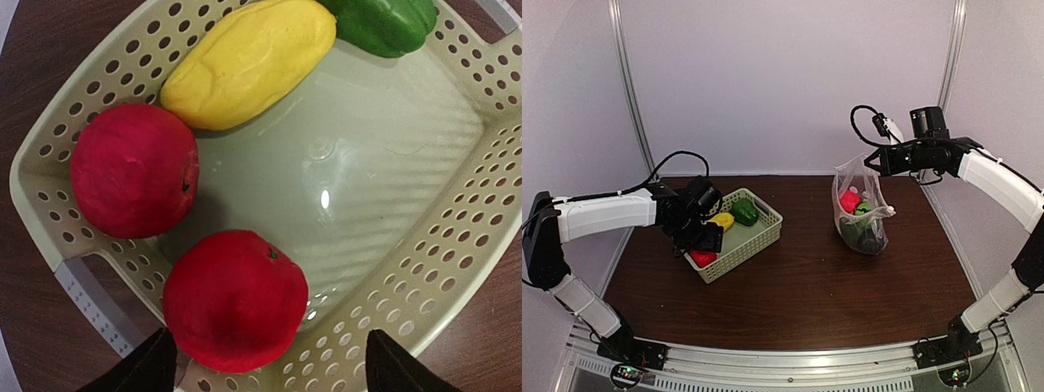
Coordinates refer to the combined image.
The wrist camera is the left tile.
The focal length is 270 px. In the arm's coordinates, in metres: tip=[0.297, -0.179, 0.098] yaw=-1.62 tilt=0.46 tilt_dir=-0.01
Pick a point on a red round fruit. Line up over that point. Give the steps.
Red round fruit: at (235, 301)
Spot straight below the gripper: (272, 321)
Gap right in the image ≈ -0.017 m
Gap up in the image ≈ 0.011 m
Image right, in the arm's axes = (cos(yaw), sin(yaw)) = (cos(-1.62), sin(-1.62)) = (-0.049, -0.999)
Image up, in the arm's axes = (-sin(yaw), cos(yaw)) = (0.999, -0.049)
Move = gap right × image right + gap up × image up = -0.017 × (-0.049, -0.999) + 0.011 × (0.999, -0.049) = (0.012, 0.016) m
Goal = tip + move = (0.297, -0.179) + (0.012, 0.016) = (0.309, -0.163) m
Length of the move = √(0.012² + 0.016²) = 0.02000 m
Lined up before moving (within 0.02 m)? 0.02000 ≥ 0.02, so no
